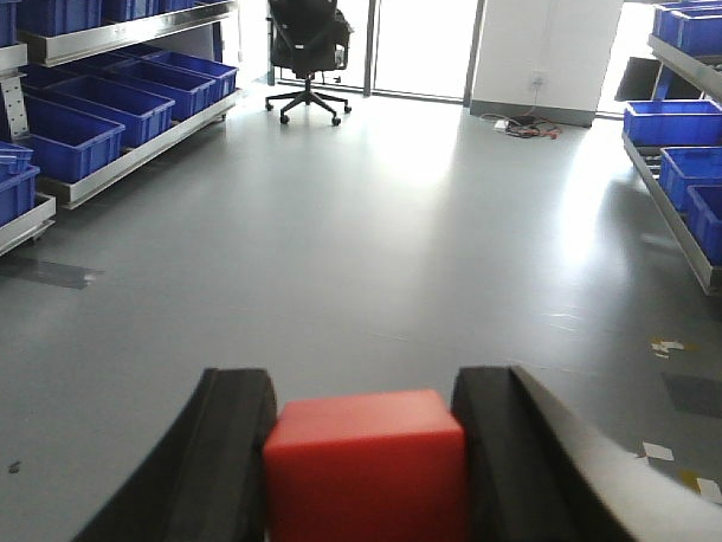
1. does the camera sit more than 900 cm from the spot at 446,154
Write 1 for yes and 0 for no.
0
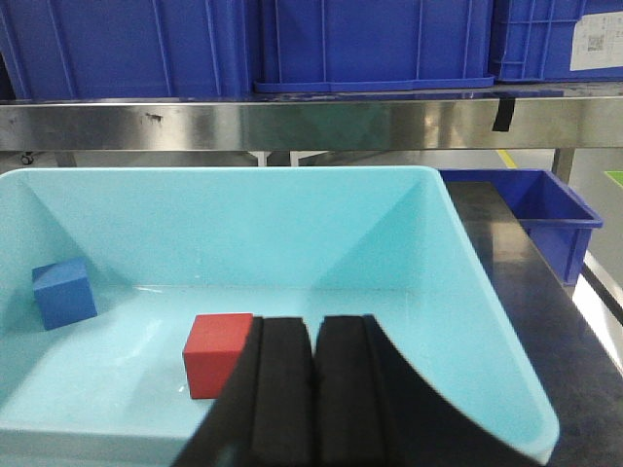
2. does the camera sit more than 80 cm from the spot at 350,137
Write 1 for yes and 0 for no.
0
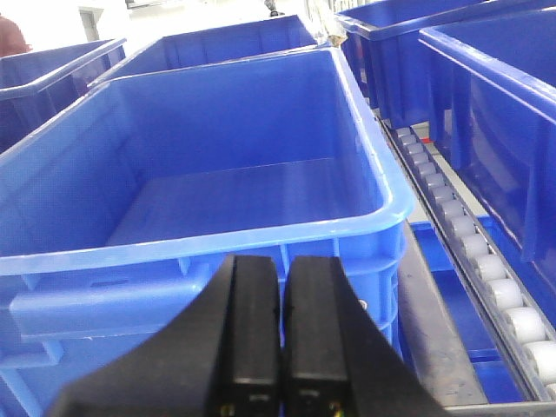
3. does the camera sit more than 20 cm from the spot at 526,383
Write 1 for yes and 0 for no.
1
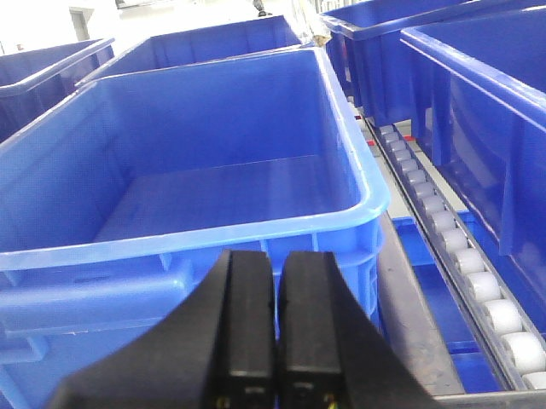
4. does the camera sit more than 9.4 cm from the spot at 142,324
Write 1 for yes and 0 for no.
1
